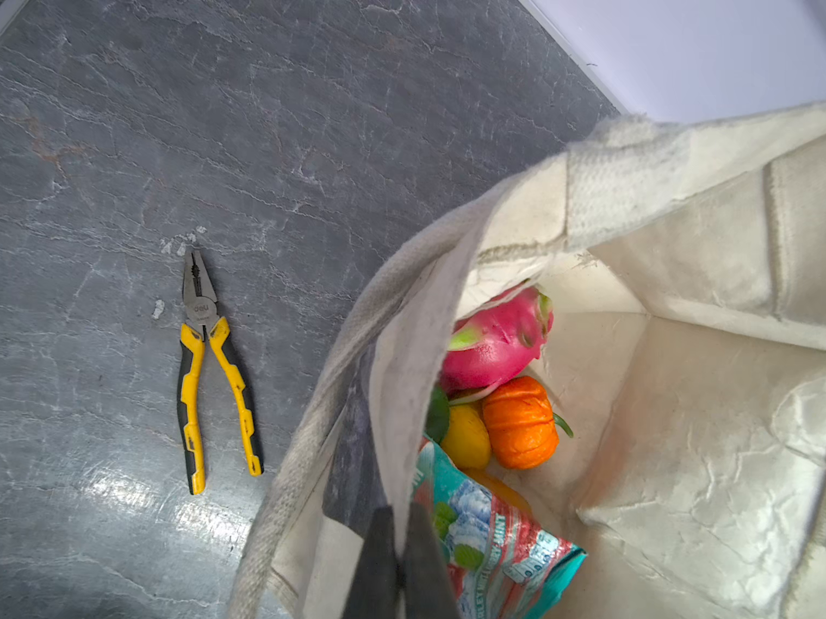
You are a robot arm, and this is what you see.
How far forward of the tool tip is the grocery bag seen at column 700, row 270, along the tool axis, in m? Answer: approx. 0.108 m
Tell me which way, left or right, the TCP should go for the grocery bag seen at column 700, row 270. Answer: right
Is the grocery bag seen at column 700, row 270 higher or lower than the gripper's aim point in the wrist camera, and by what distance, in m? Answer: 0.028 m up
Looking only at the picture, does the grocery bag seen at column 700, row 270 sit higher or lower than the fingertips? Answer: higher
